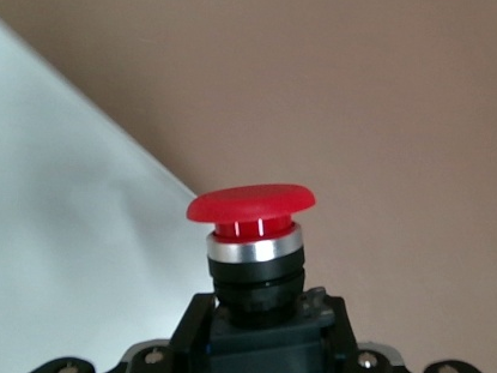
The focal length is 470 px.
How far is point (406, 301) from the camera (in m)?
0.44
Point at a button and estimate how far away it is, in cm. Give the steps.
Position in the image: (253, 212)
Edge pixels: (192, 221), (313, 204)
Apparent size = √((313 − 192)² + (221 − 204)²) = 122 px
Real size ≈ 3.8 cm
Depth = focal length × real size ÷ apparent size = 470 × 3.8 ÷ 122 = 14.6 cm
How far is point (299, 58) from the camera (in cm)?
44.0
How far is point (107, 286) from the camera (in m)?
0.28
